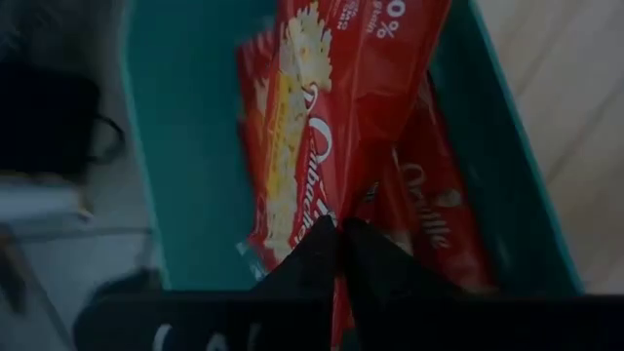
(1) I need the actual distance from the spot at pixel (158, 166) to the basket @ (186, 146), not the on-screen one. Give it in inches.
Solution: 0.9
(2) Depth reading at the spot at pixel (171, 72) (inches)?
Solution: 7.7
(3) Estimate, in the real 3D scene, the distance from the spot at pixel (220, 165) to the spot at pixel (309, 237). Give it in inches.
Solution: 5.7
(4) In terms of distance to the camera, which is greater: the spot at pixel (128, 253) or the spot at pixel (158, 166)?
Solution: spot at pixel (128, 253)
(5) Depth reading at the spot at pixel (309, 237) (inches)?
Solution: 3.4
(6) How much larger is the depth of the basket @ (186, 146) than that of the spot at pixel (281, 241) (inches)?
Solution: 1.6
